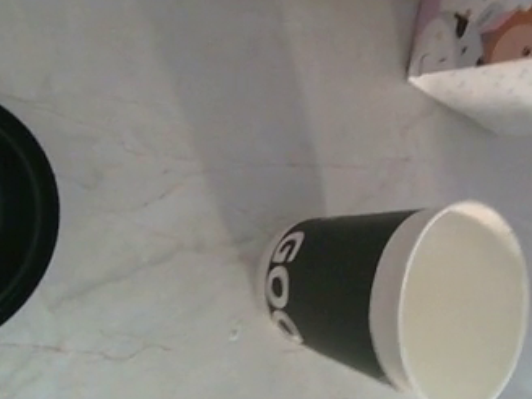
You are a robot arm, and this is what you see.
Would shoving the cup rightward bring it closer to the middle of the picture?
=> no
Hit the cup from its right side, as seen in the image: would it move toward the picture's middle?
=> yes
